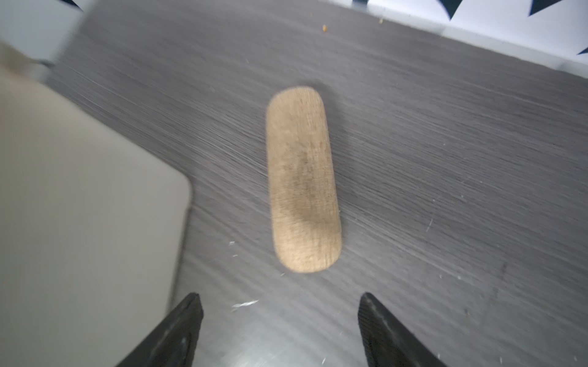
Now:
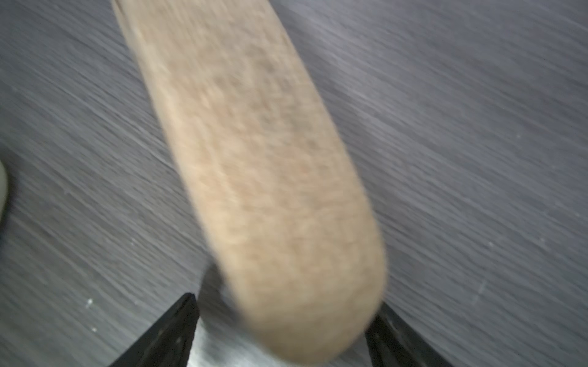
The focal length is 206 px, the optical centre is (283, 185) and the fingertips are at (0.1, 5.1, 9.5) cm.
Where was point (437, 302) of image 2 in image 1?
[407, 231]
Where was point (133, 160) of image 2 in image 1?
[247, 174]
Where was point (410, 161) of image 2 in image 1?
[387, 162]
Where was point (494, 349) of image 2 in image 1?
[440, 253]
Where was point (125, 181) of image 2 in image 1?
[244, 184]
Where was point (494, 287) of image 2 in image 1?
[438, 222]
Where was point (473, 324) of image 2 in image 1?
[427, 241]
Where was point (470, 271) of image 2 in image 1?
[423, 214]
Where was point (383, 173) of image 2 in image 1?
[373, 169]
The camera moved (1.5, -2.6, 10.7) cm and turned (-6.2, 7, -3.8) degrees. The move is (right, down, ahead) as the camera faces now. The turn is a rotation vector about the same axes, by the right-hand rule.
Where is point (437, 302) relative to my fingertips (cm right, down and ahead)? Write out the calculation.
In image 1: (407, 231)
Lens distortion: small
With the camera's turn undone = (407, 231) rotated by (6.2, -7, 3.8) degrees = (371, 213)
Parallax in y = 213 - 302 = -89 px
Pixels from centre = 213 - 185 = 28 px
Depth = (focal length * move down - pixels from centre * move ahead) / parallax = (206 * (-2.6) - 28 * 10.7) / (-89) = (-535.6 - 299.6) / (-89) = -835.2 / (-89) = 9.4 cm
Right of the camera ~ 7.1 cm
Down from the camera ~ 5.0 cm
Offset = (right, down, depth) - fingertips = (7.1, 5.0, 9.4) - (0.1, 5.1, 9.5) = (7.0, -0.1, -0.1) cm
Would closing now pinch that exact spot? no
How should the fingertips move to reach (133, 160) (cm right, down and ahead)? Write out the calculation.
In image 1: (247, 174)
Lens distortion: small
With the camera's turn undone = (247, 174) rotated by (6.2, -7, 3.8) degrees = (221, 147)
Parallax in x = 221 - 133 = 88 px
Pixels from centre = 221 - 283 = -62 px
Depth = (focal length * move right - pixels from centre * move ahead) / parallax = (206 * 1.5 - (-62) * 10.7) / 88 = (309 - (-663.4)) / 88 = 972.4 / 88 = 11.0 cm
Right of the camera = (x - centre x) * depth / focal length = (133 - 283) * 11.0 / 206 = -8.0 cm
Down from the camera = (y - centre y) * depth / focal length = (160 - 185) * 11.0 / 206 = -1.3 cm
Offset = (right, down, depth) - fingertips = (-8.0, -1.3, 11.0) - (0.1, 5.1, 9.5) = (-8.1, -6.4, 1.5) cm
Would closing now pinch that exact spot? no
